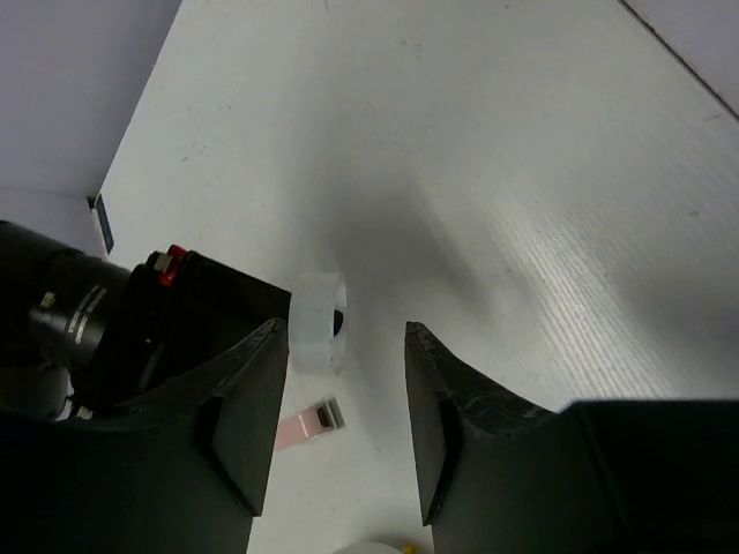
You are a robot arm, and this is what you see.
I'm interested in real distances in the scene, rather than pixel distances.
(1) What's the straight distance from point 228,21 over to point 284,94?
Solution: It's about 144 millimetres.
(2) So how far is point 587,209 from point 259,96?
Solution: About 341 millimetres apart.
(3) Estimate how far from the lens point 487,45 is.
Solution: It's about 293 millimetres away.
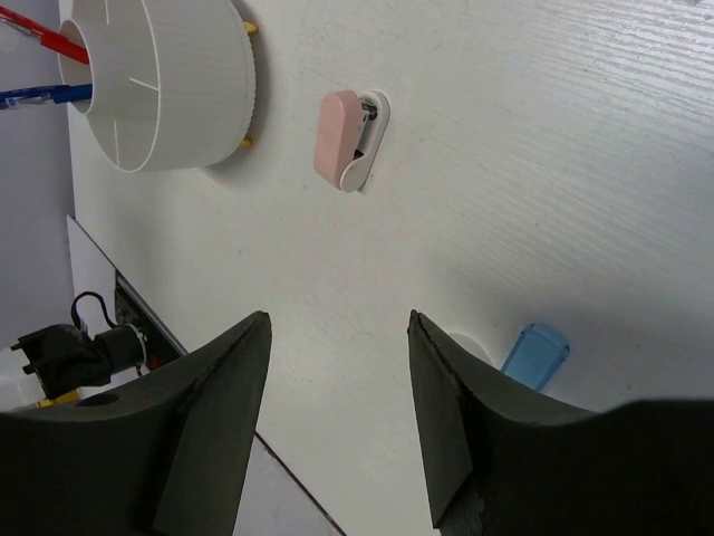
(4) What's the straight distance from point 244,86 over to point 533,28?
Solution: It's about 209 millimetres.
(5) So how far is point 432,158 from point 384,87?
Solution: About 58 millimetres apart.
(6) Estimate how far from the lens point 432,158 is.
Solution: It's about 272 millimetres away.
